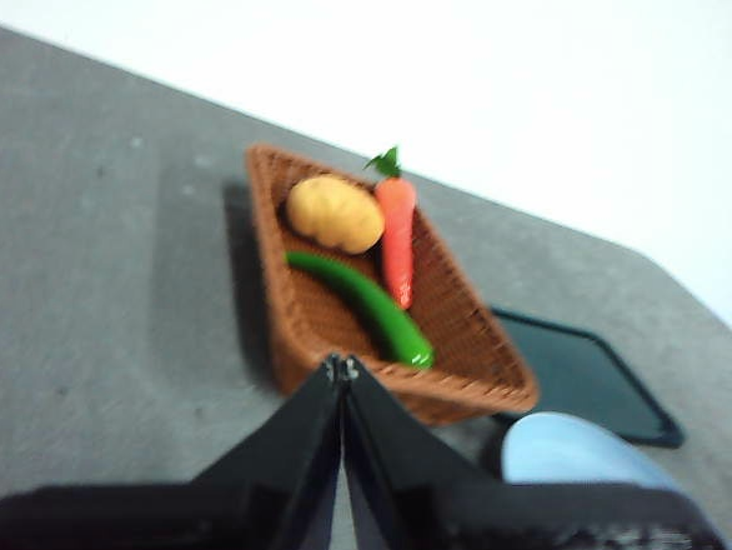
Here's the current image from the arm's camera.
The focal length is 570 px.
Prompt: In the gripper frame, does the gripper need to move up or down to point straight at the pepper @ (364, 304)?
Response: down

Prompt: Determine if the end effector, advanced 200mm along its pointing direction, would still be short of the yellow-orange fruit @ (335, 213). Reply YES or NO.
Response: YES

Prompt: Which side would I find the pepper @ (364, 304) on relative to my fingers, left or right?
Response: right

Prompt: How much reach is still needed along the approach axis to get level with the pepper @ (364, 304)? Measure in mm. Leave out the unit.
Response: 285

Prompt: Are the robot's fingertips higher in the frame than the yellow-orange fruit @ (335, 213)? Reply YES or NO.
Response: NO

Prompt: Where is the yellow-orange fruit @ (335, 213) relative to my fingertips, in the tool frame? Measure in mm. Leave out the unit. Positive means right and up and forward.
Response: (-6, -64, 364)

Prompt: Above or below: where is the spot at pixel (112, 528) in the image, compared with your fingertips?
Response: below

